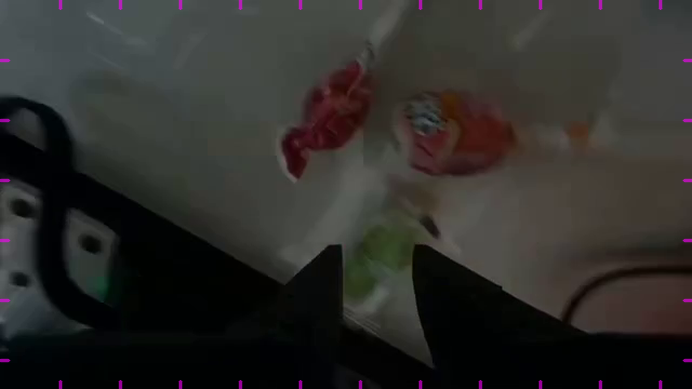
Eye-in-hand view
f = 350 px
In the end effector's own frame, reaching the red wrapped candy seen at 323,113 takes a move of 1.9 centimeters left, 4.1 centimeters up and 3.3 centimeters forward.
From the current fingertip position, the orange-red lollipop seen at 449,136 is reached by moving 2.6 centimeters right, 3.3 centimeters up and 2.9 centimeters forward.
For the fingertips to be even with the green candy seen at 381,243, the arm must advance 4.6 centimeters.
